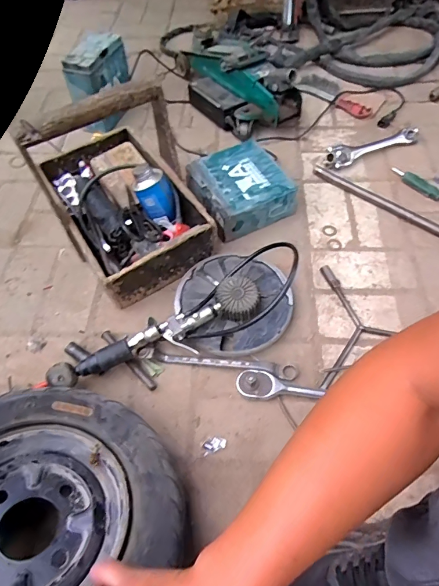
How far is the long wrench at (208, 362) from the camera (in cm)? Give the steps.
Edge pixels: (141, 351), (298, 373)
Physical span parallel to the image plane ≈ 25.6 cm
Span in the image = √((298 - 141)² + (373 - 351)²) = 159 px
Focal length ≈ 390 px
Distance = focal length × physical span / span in the image = 390 × 25.6 / 159 = 62.8 cm
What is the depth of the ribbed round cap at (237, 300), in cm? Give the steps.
Edge pixels: (224, 279), (251, 313)
Physical span parallel to the image plane ≈ 7.2 cm
Span in the image = √((251 - 224)² + (313 - 279)²) = 43 px
Distance = focal length × physical span / span in the image = 390 × 7.2 / 43 = 65.3 cm
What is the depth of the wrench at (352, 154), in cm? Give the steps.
Edge pixels: (325, 161), (418, 134)
Physical span parallel to the image plane ≈ 22.0 cm
Span in the image = √((418 - 325)² + (161 - 134)²) = 97 px
Distance = focal length × physical span / span in the image = 390 × 22.0 / 97 = 88.5 cm
